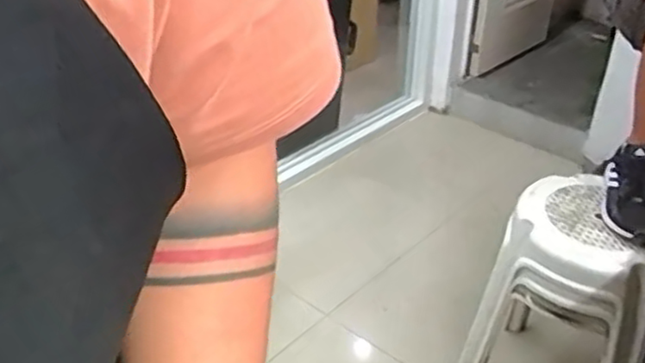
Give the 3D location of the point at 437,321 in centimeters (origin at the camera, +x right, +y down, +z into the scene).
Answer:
(34.1, 41.3, 195.2)

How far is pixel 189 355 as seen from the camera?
1.162 feet

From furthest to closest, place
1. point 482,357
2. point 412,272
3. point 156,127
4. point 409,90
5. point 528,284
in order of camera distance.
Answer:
1. point 409,90
2. point 412,272
3. point 482,357
4. point 528,284
5. point 156,127

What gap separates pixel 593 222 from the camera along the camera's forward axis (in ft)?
4.04

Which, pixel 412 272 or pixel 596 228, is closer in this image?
pixel 596 228

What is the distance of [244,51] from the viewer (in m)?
0.27

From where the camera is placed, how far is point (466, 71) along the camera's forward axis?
278.1 centimetres

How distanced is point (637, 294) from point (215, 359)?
0.98m

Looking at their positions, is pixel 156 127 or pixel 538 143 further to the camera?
pixel 538 143

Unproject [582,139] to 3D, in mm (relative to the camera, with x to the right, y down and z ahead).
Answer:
(931, -152, 2324)

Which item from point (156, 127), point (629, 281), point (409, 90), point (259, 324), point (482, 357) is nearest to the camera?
point (156, 127)

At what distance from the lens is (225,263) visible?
363mm

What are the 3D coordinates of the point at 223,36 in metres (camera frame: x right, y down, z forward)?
(-0.036, -0.053, 0.252)

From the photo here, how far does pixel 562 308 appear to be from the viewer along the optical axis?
1.21 meters

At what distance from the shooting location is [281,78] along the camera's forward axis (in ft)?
0.99

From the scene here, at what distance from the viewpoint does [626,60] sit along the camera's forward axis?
251.3 centimetres

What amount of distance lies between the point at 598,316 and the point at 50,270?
1.17m

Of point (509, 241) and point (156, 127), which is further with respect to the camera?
point (509, 241)

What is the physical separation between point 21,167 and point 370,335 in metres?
1.63

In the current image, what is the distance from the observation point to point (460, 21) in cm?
260.5

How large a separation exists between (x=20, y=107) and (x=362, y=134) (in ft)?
8.51

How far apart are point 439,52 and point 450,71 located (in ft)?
0.38

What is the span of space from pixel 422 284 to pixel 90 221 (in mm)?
2032
